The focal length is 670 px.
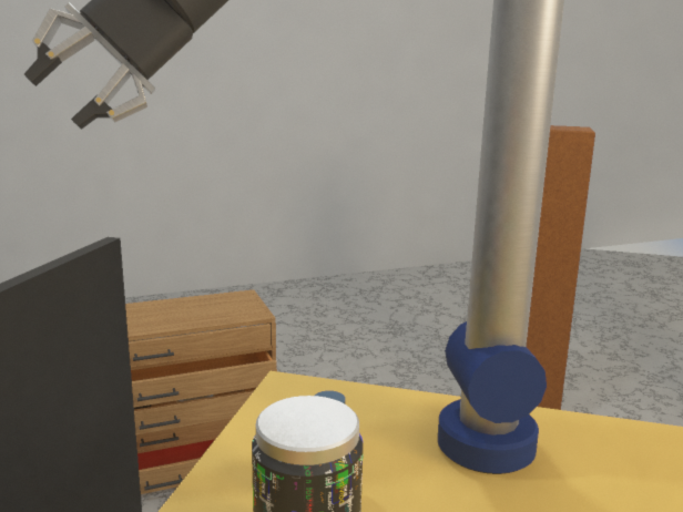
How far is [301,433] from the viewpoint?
505mm

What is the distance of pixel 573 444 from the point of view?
74.8 centimetres

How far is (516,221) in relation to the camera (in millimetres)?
634

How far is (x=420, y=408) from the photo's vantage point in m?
0.820

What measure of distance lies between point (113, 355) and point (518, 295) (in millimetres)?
576

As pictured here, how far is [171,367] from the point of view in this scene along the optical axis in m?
2.143

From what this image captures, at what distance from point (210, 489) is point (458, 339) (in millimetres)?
300

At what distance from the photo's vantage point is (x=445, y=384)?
2.693m

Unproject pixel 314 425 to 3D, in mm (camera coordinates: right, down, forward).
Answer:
(-21, 131, 517)

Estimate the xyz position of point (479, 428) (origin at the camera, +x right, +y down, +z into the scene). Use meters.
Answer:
(0.146, 0.182, 0.703)

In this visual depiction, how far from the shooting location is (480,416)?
0.677 m

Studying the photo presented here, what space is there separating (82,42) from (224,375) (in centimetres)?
149.7

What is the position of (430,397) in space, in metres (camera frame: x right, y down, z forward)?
(0.114, 0.180, 0.847)

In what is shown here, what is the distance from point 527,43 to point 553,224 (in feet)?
5.230

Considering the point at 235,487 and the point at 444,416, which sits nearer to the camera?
the point at 235,487

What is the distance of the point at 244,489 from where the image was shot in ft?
2.175

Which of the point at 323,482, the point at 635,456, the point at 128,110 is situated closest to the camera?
the point at 323,482

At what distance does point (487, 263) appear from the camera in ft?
2.149

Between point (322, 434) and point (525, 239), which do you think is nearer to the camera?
point (322, 434)

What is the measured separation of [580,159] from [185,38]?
1669mm

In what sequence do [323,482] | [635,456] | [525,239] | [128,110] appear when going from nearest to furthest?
1. [323,482]
2. [128,110]
3. [525,239]
4. [635,456]

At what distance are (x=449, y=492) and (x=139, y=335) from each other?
4.745ft
